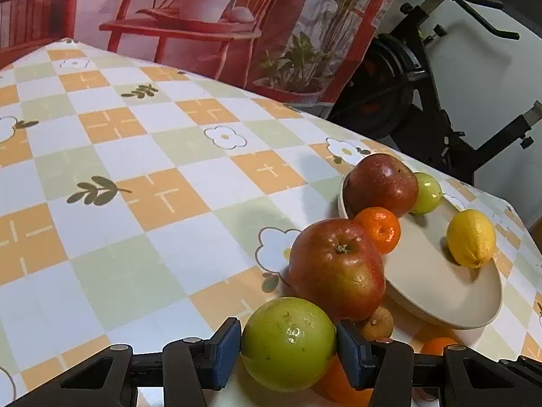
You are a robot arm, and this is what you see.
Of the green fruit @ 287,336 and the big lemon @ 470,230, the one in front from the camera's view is the green fruit.
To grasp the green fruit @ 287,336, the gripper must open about 42 millimeters.
